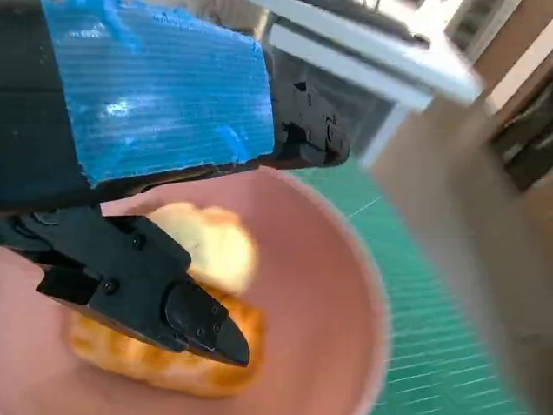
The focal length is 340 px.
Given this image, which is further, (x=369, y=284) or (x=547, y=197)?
(x=547, y=197)

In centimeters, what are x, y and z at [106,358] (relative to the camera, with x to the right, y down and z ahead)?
(-9.2, 8.1, 18.2)

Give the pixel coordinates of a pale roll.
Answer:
(211, 245)

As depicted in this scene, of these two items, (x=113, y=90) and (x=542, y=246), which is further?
(x=542, y=246)

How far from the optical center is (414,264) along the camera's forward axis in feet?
1.25

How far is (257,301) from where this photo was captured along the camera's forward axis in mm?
258

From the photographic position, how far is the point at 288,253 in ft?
0.84

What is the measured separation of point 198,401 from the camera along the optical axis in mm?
200

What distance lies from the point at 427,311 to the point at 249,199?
0.21m

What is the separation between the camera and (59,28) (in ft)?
0.16

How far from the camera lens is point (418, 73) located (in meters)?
0.93

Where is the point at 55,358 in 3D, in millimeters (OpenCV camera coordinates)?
(-130, 88, 197)

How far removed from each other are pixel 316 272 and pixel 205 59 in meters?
0.19

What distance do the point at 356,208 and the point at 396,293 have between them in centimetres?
11.8

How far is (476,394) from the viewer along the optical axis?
0.28 metres

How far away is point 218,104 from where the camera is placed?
0.07m

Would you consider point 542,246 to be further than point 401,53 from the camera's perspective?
Yes

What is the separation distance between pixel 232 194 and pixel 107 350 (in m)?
0.13
